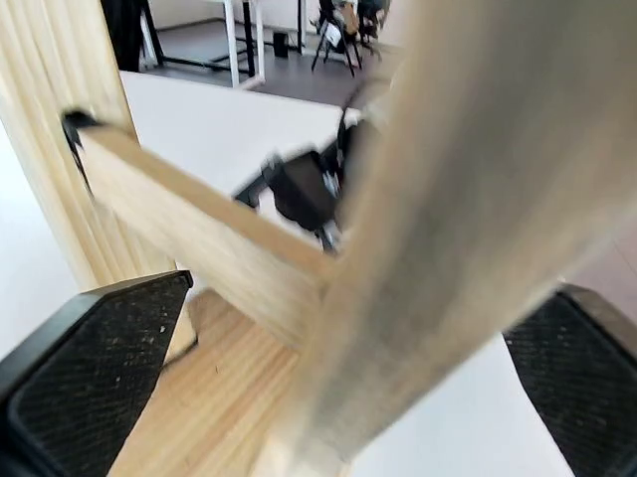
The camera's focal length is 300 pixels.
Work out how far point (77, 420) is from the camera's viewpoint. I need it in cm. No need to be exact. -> The depth is 6 cm.
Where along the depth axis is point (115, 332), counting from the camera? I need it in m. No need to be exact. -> 0.07 m, roughly.
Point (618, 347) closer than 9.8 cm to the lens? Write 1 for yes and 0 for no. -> 1
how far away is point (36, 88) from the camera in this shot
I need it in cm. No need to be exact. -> Maybe 10 cm.
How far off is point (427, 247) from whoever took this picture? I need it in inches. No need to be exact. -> The depth is 2 in.
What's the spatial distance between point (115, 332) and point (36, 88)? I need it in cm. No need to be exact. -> It's about 9 cm.
